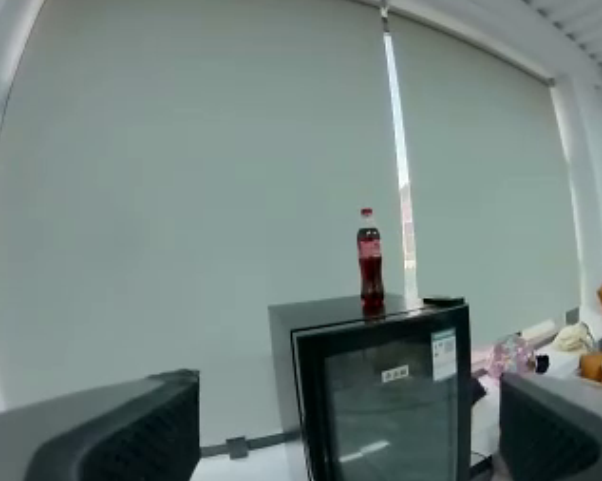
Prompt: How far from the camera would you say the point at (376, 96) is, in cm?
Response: about 122.2 centimeters

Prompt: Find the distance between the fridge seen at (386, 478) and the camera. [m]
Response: about 0.455 meters

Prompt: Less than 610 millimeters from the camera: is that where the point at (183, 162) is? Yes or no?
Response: no

